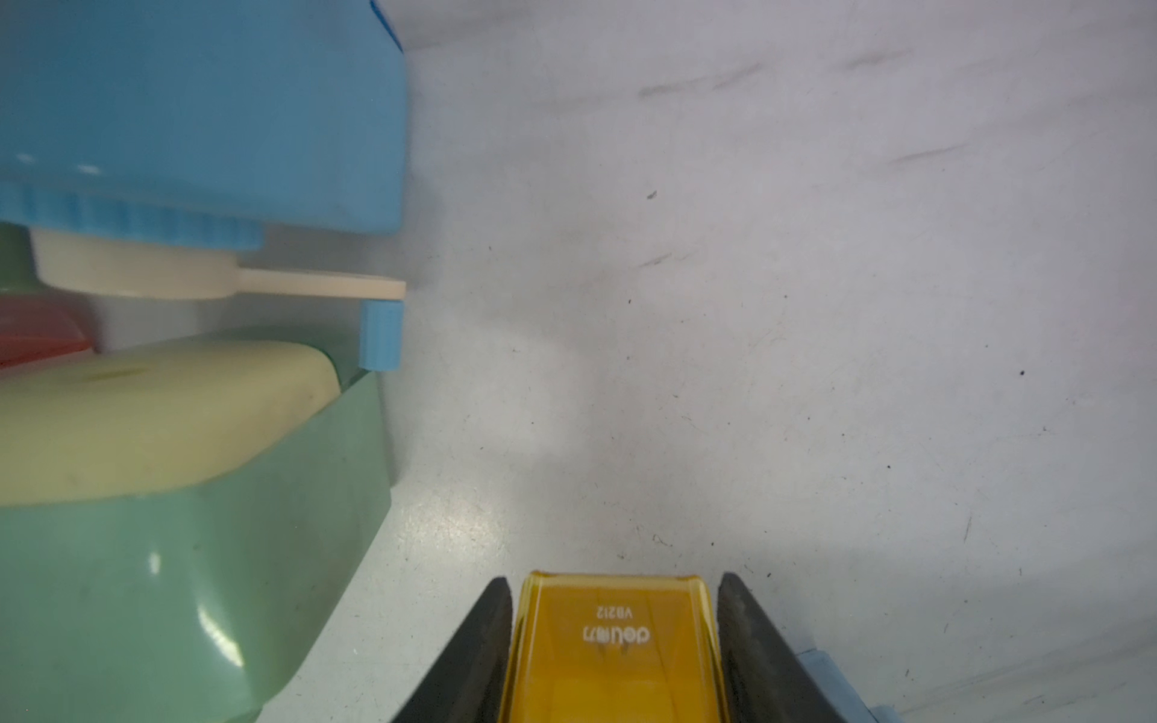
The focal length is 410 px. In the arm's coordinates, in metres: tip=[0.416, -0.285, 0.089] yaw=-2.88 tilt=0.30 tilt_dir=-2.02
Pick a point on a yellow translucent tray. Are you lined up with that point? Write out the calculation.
Yellow translucent tray: at (614, 650)
Spot straight below the gripper: (599, 593)
Offset right in the image ≈ -0.001 m
Offset up in the image ≈ 0.007 m, ignoring height (the point only appears below the landing spot because of the viewpoint)
Image right, in the arm's axes = (cos(yaw), sin(yaw)) = (cos(-2.88), sin(-2.88)) = (-0.966, -0.259)
Image up, in the arm's axes = (-sin(yaw), cos(yaw)) = (0.259, -0.966)
Move = offset right × image right + offset up × image up = -0.001 × (-0.966, -0.259) + 0.007 × (0.259, -0.966) = (0.003, -0.007) m
Goal = tip + move = (0.416, -0.285) + (0.003, -0.007) = (0.419, -0.292) m
Length of the move = √(0.003² + (-0.007)²) = 0.008 m
Lined up (within 0.02 m)? 0.008 < 0.02, so yes
